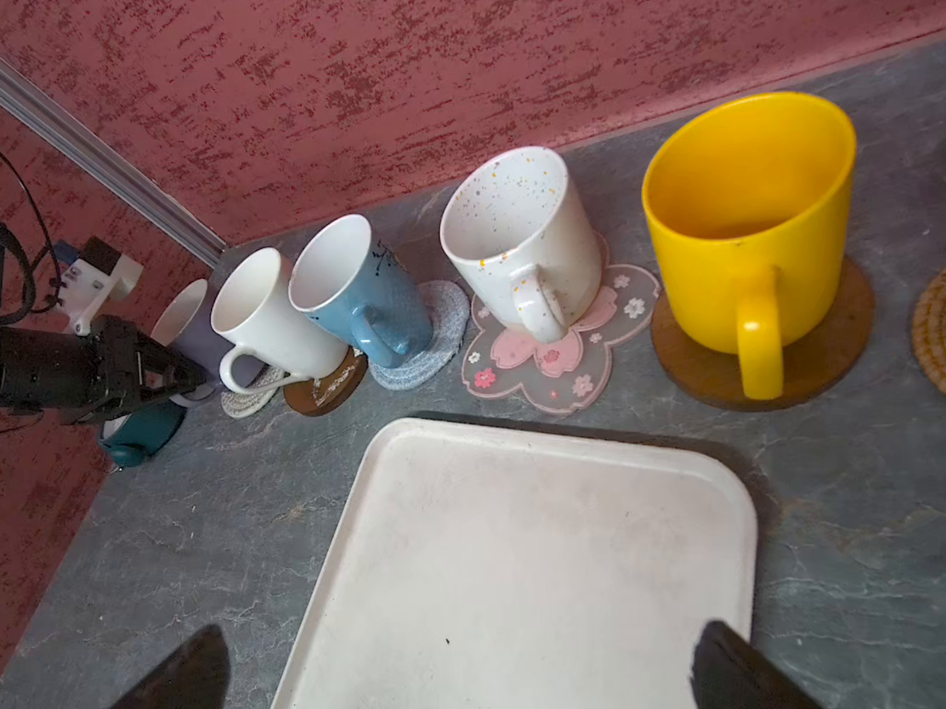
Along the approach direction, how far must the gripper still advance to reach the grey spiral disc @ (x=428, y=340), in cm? About 32.3 cm.
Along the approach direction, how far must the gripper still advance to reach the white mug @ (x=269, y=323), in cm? About 30.2 cm.
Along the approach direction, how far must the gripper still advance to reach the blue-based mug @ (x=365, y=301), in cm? About 26.8 cm.
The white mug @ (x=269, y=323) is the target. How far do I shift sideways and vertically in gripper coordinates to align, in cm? Left: 15.2 cm, then down: 4.1 cm.
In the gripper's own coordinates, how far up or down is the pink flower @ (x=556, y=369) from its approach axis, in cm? Down: 5.4 cm.
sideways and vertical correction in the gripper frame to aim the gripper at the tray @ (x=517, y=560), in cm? Right: 3.7 cm, then down: 13.3 cm.
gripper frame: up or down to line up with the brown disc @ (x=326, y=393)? Down.
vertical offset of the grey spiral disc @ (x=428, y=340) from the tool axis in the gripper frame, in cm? Down: 6.3 cm.
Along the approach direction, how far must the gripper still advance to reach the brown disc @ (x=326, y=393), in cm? About 33.9 cm.
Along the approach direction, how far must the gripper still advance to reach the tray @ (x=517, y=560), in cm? About 15.8 cm.
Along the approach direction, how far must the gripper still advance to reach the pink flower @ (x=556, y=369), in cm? About 25.0 cm.
